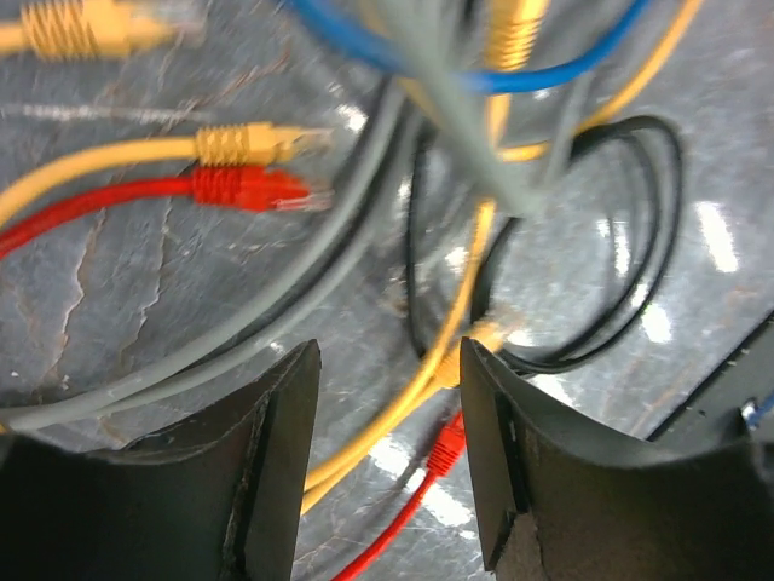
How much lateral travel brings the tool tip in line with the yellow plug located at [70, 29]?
0.086 m to the left

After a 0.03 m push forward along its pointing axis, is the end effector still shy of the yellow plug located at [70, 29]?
yes

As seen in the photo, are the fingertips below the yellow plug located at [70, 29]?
yes

